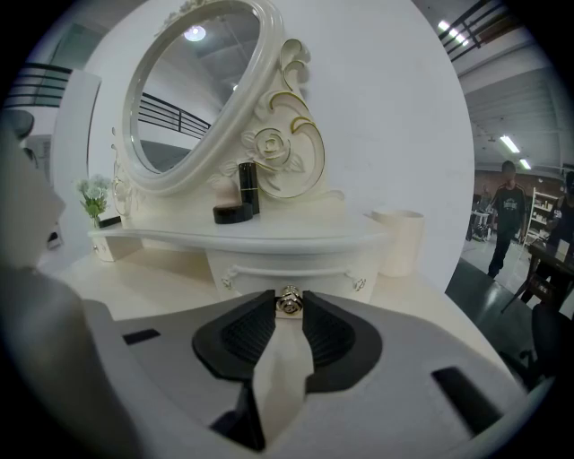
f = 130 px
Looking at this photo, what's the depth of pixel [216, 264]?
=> approx. 12.6 centimeters
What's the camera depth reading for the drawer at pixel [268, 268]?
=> approx. 11.7 centimeters
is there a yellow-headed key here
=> no
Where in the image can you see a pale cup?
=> [398, 239]
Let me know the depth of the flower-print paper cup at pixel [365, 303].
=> no flower-print paper cup in view
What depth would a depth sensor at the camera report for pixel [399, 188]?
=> approx. 23.5 centimeters
